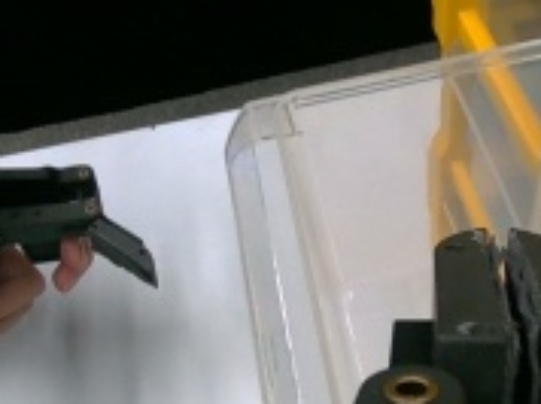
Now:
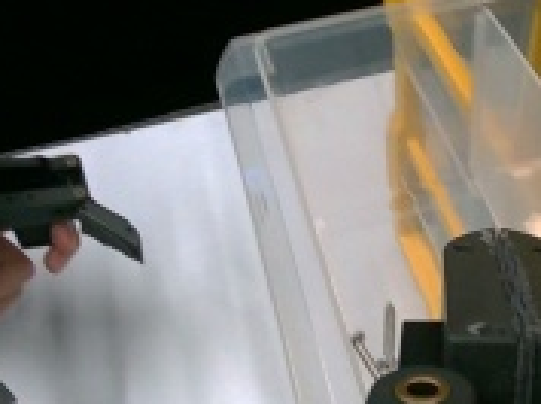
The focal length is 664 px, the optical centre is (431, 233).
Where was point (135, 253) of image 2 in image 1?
[148, 277]
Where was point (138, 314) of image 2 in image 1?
[156, 328]
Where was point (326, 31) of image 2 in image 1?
[367, 90]
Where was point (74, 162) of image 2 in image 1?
[87, 173]
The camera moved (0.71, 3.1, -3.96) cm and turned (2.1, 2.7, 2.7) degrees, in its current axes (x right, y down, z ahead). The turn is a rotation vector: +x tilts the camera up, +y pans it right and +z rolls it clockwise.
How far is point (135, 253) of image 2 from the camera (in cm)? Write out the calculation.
Match in image 1: (148, 277)
Lens distortion: small
With the camera's turn undone = (148, 277) rotated by (-2.1, -2.7, -2.7) degrees = (112, 317)
Shift in y = 317 − 253 = 64 px
Pixels from centre = 317 − 233 = 84 px
Depth = (focal length × move down − pixels from centre × move ahead) / shift = (664 × 3.1 − 84 × (-3.96)) / 64 = (2058.4 − (-332.64)) / 64 = 2391.04 / 64 = 37.4 cm
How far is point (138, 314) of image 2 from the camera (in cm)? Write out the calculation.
Match in image 1: (156, 328)
Lens distortion: small
With the camera's turn undone = (156, 328) rotated by (-2.1, -2.7, -2.7) degrees = (122, 369)
Shift in y = 369 − 314 = 55 px
Pixels from centre = 369 − 233 = 136 px
Depth = (focal length × move down − pixels from centre × move ahead) / shift = (664 × 3.1 − 136 × (-3.96)) / 55 = (2058.4 − (-538.56)) / 55 = 2596.96 / 55 = 47.2 cm
